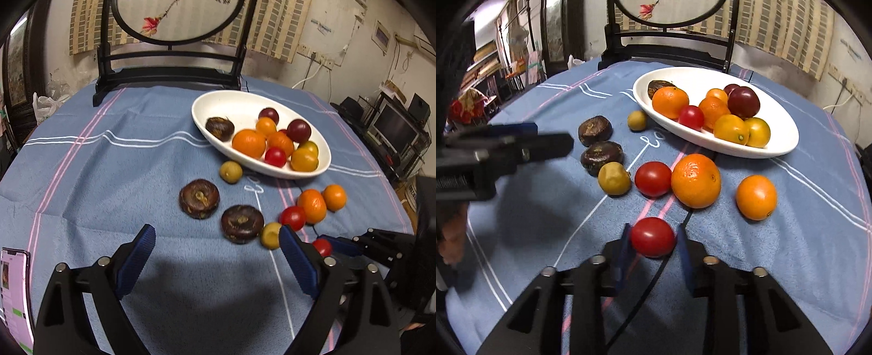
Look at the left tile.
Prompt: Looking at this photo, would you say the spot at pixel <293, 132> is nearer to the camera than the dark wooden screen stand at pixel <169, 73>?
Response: yes

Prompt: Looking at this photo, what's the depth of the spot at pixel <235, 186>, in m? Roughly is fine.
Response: around 0.20m

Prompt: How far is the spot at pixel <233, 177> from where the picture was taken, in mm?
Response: around 197mm

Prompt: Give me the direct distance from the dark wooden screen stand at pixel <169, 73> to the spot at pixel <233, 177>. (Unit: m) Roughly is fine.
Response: around 0.33m

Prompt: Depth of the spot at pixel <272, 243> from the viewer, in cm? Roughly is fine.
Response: around 15cm

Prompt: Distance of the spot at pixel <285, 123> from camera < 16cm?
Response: no

